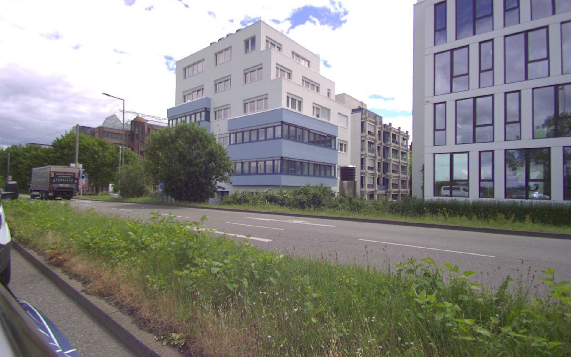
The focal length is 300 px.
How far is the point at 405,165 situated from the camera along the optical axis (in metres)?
77.8

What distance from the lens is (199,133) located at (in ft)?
69.1

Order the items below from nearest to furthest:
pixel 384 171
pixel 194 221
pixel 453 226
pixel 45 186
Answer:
1. pixel 453 226
2. pixel 194 221
3. pixel 45 186
4. pixel 384 171

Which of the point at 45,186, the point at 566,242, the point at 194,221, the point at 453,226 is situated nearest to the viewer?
the point at 566,242

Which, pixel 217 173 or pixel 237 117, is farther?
pixel 237 117

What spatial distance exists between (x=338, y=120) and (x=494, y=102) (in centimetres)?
2421

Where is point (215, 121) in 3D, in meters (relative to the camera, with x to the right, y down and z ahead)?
(-8.85, -7.36, 40.18)

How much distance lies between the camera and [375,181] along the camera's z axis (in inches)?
2437

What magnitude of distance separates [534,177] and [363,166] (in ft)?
132

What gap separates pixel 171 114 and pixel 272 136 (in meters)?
21.8

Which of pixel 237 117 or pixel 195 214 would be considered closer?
pixel 195 214

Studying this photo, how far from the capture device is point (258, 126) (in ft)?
109

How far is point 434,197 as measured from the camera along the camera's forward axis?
820 inches

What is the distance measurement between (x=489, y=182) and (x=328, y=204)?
10.4 m

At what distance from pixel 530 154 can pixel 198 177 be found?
2083cm

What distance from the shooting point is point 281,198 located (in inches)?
940

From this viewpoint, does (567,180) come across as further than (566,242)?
Yes

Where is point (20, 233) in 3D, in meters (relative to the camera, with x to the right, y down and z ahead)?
(-6.26, 1.30, 7.13)

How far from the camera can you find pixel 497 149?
1862cm

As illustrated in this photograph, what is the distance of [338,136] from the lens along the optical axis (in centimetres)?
4177

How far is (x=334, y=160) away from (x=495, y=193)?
21562 millimetres

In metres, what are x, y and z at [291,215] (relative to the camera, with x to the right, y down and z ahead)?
(0.51, 1.74, 13.94)

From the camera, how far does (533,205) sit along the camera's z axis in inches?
661
